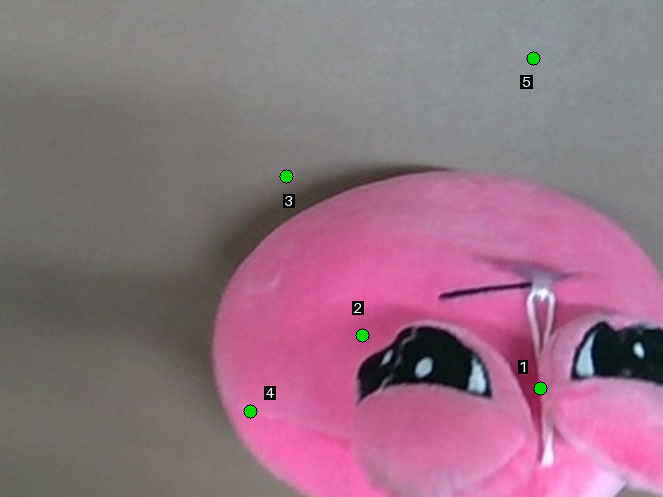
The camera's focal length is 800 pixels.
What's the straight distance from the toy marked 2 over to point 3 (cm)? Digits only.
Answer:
13.0
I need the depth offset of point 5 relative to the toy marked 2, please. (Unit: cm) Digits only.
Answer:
10.4
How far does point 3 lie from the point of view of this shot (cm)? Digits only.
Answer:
37.0
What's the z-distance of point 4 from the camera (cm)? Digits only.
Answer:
30.0
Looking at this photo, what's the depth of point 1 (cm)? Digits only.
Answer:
23.8
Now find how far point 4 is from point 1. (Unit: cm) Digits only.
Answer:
11.3
